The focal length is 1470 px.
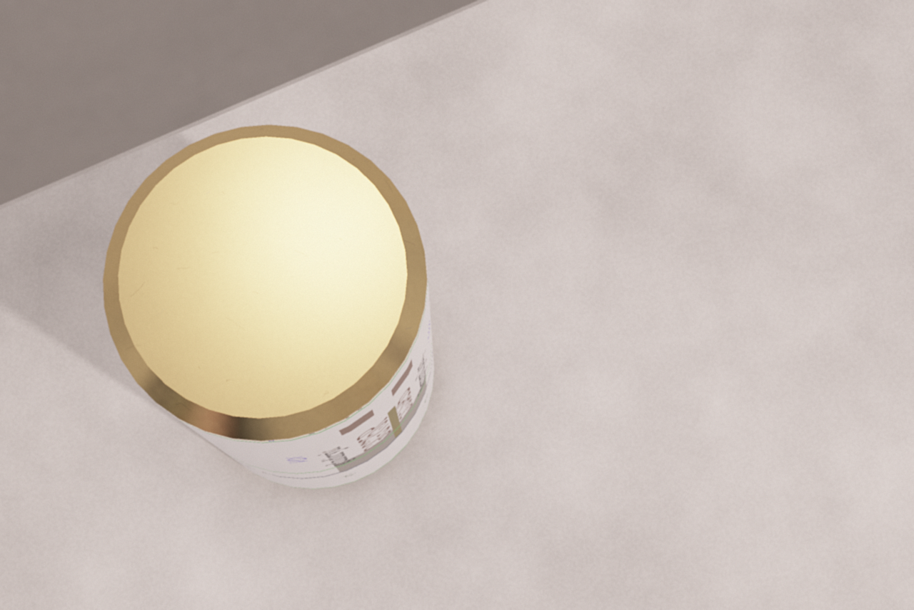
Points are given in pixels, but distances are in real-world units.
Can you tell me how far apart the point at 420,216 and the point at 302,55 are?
1.620 feet

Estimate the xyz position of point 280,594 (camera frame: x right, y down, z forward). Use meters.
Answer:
(-0.048, 0.079, 0.403)

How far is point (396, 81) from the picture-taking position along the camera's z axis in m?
0.433

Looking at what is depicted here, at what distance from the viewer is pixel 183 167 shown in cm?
30.1

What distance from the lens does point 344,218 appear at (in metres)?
0.298

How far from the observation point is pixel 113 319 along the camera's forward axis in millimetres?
296

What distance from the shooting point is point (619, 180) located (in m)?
0.427

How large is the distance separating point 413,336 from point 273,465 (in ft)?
0.213

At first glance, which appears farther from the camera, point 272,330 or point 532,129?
point 532,129

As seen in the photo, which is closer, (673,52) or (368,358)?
(368,358)

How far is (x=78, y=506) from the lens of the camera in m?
0.407

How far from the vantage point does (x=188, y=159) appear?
301 mm

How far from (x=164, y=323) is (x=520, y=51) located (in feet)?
0.588

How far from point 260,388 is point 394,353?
27mm

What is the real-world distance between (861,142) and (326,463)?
190 millimetres

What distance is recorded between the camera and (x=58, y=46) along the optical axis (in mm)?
748

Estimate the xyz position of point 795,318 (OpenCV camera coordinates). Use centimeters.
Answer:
(9.6, 0.4, 41.9)

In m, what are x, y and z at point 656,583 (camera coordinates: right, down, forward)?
(0.055, 0.076, 0.404)

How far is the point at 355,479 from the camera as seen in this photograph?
1.316 feet

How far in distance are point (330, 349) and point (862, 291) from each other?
191 mm
